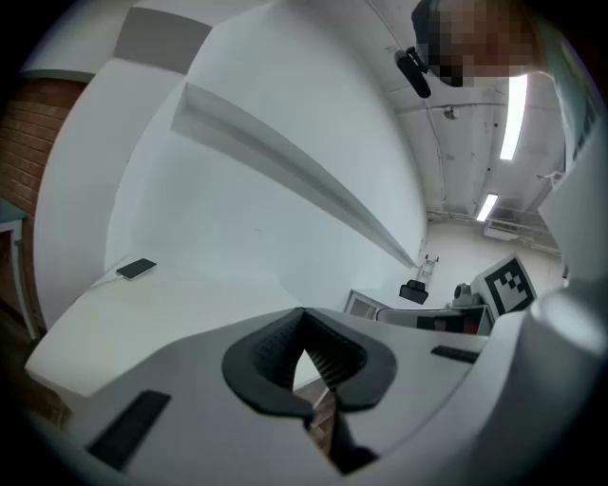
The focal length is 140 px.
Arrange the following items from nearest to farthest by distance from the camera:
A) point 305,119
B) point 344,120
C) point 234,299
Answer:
1. point 234,299
2. point 305,119
3. point 344,120

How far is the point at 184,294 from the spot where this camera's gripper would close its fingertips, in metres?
0.509

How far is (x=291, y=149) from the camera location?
0.617 metres

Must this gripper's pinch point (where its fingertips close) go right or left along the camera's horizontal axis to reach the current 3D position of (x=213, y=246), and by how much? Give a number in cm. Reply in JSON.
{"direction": "left", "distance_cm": 42.2}

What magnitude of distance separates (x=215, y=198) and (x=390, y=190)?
5.233 feet

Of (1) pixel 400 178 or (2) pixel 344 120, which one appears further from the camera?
(1) pixel 400 178

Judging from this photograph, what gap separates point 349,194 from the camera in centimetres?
90.7

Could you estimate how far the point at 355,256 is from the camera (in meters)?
1.356

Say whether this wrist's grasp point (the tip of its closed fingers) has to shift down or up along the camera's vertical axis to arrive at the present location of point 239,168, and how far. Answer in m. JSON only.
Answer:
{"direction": "up", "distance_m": 0.390}

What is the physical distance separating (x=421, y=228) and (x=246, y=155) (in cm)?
409.1

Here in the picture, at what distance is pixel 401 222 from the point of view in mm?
1734

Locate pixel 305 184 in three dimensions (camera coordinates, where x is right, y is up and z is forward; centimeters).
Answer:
(1.0, 34.2, 83.6)

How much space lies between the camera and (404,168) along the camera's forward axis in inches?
63.47

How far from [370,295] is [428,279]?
3.842 metres

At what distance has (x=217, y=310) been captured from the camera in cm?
39.5

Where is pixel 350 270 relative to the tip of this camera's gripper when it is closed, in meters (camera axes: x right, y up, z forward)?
(0.443, -0.237, 1.228)

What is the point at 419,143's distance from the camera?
160.7 centimetres

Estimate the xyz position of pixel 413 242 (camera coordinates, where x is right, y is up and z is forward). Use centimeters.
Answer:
(232.8, -4.5, 258.7)

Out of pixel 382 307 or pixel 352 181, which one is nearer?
pixel 352 181

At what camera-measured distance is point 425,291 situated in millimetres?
1958

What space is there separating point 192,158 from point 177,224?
0.923ft

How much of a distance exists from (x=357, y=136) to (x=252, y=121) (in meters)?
0.771

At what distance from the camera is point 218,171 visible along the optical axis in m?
0.535

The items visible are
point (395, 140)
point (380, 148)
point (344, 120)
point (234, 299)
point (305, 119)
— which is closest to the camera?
point (234, 299)

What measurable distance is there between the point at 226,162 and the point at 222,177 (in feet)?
0.238

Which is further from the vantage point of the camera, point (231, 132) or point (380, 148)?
point (380, 148)

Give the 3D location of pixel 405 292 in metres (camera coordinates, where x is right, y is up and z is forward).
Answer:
(1.841, -0.955, 2.187)
